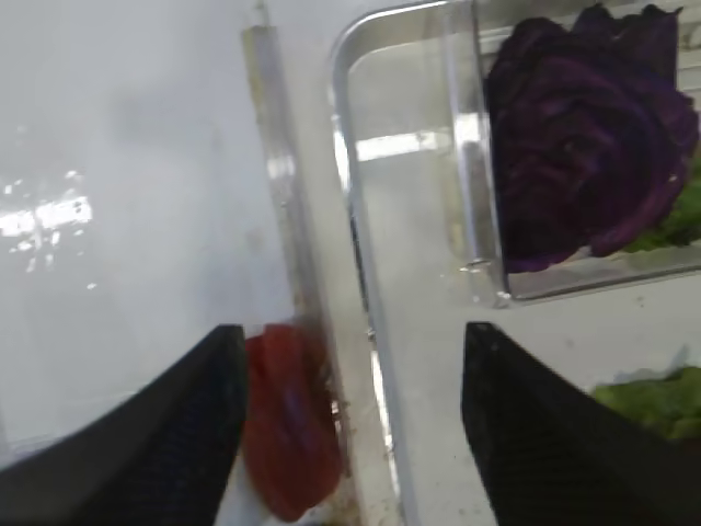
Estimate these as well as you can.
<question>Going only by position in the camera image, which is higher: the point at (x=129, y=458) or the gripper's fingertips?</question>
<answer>the gripper's fingertips</answer>
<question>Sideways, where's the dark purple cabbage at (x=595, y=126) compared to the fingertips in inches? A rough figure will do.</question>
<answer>4 inches to the right</answer>
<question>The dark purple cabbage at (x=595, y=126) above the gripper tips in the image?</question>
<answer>yes</answer>
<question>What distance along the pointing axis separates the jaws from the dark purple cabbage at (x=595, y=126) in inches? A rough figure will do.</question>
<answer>~5 inches</answer>
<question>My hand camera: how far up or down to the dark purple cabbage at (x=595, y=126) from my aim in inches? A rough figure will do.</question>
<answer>1 inch up</answer>
